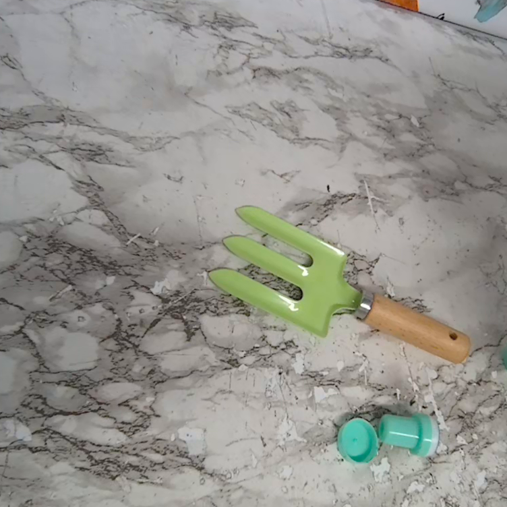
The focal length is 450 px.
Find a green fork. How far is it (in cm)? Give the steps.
Pixel: (330, 296)
Edge pixels: (224, 241), (463, 360)
Size in the image = √((463 − 224)² + (360 − 241)²) = 267 px
Physical size ≈ 18.9 cm
Depth = focal length × physical size ÷ size in the image = 450 × 18.9 ÷ 267 = 31.9 cm
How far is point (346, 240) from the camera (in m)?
0.356
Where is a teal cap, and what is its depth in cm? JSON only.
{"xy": [356, 439], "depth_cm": 29.5}
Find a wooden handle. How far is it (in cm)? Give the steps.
Pixel: (401, 321)
Edge pixels: (371, 308), (468, 353)
Size in the image = √((468 − 371)² + (353 − 308)²) = 107 px
Physical size ≈ 7.9 cm
Depth = focal length × physical size ÷ size in the image = 450 × 7.9 ÷ 107 = 33.2 cm
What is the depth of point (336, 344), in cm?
32.1
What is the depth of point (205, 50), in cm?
37.3
